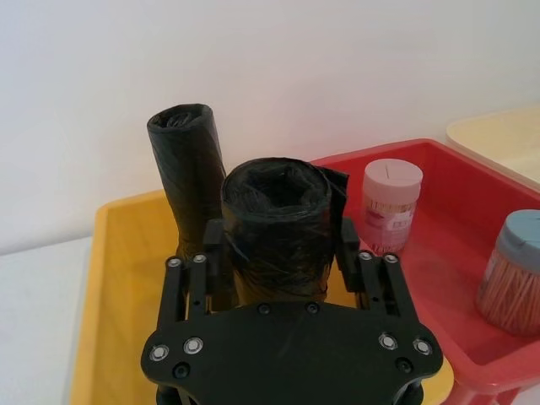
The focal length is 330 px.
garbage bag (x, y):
(278,223)
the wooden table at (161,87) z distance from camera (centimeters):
no wooden table in this image
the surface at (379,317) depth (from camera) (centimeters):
11.5
